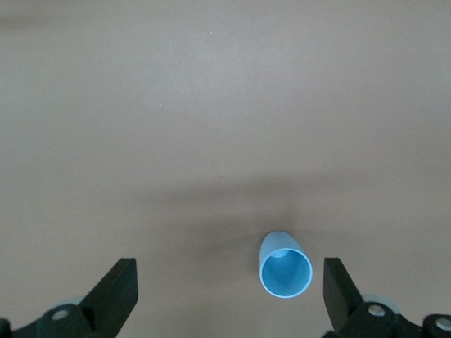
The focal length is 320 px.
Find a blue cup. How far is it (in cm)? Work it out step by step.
Position in the image: (286, 268)
Edge pixels: (286, 232), (286, 297)
Size in pixels = 297 - 232 = 65 px
Real size ~ 10.4 cm
Depth = focal length * real size / size in pixels = 320 * 10.4 / 65 = 51.2 cm
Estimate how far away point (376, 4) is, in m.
0.522
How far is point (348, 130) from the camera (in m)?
0.549
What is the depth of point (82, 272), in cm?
55.3
